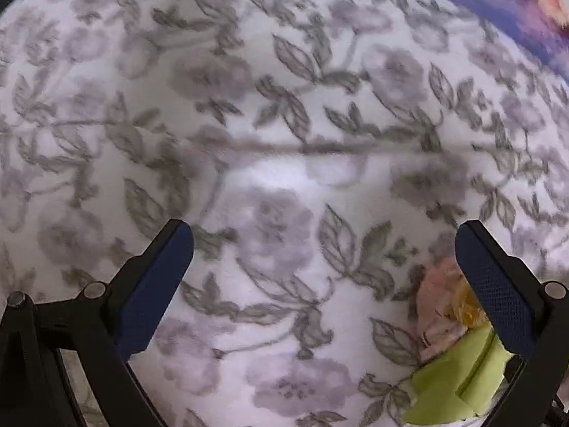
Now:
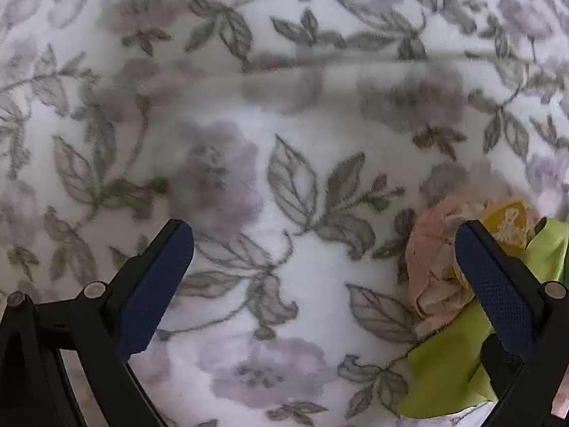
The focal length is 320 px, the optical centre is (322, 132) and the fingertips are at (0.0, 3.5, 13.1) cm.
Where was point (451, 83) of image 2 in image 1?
[458, 170]
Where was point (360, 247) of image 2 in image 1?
[383, 291]
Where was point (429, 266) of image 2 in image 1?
[435, 306]
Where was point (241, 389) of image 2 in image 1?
[278, 400]
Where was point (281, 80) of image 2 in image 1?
[333, 162]
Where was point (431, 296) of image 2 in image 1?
[435, 328]
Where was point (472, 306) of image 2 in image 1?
[464, 338]
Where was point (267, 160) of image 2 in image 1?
[318, 222]
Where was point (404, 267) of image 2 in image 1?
[415, 308]
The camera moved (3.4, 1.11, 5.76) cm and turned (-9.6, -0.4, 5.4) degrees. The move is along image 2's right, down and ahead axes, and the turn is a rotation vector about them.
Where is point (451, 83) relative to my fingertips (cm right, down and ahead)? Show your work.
Same point in image 1: (458, 170)
Lens distortion: too large to triangulate
Depth: about 19.6 cm
Right of the camera: about 8.4 cm
Down from the camera: about -3.2 cm
From the fingertips = (right, down, depth) - fingertips = (8.4, -3.2, 19.6) - (0.0, 3.5, 13.1) = (8.4, -6.7, 6.5) cm
Would the fingertips close on that exact spot? no
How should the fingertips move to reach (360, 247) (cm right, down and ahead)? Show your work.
Same point in image 1: (383, 291)
Lens distortion: too large to triangulate
Depth: about 16.9 cm
Right of the camera: about 2.1 cm
Down from the camera: about 6.4 cm
From the fingertips = (right, down, depth) - fingertips = (2.1, 6.4, 16.9) - (0.0, 3.5, 13.1) = (2.1, 2.9, 3.8) cm
Would the fingertips close on that exact spot? no
